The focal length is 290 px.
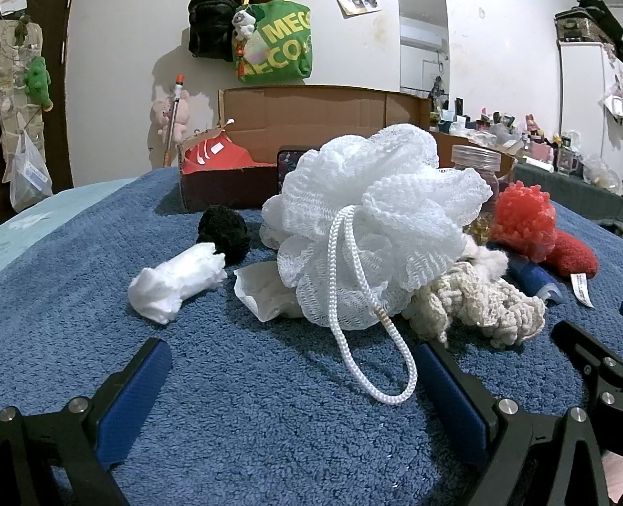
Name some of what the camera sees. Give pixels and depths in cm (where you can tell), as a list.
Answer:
- blue towel-covered table (247,432): 7.6 cm
- black pom-pom (225,234): 16.3 cm
- white fluffy roll (175,284): 12.0 cm
- white mesh bath pouf (371,226)

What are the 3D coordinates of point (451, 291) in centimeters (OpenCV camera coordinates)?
(5.7, 1.5, 11.0)

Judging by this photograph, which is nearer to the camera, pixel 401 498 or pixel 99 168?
pixel 401 498

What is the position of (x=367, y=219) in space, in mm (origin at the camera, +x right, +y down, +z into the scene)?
(20, -12, 103)

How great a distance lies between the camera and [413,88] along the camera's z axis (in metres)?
1.259

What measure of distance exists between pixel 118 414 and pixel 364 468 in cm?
7.1

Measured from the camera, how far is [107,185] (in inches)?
17.44

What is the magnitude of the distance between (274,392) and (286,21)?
1.304m

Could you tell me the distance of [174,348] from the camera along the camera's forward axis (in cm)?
10.5

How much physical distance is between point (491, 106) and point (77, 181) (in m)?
2.378

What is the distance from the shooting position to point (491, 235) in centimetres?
18.9

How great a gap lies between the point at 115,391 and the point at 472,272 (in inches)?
5.91

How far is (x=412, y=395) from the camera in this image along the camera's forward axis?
0.090 metres

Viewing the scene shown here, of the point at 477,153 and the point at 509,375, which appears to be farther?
the point at 477,153

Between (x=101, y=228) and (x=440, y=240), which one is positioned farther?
(x=101, y=228)

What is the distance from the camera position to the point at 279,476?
63mm

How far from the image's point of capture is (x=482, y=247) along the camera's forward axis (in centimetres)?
16.7

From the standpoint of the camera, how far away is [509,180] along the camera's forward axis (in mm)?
271
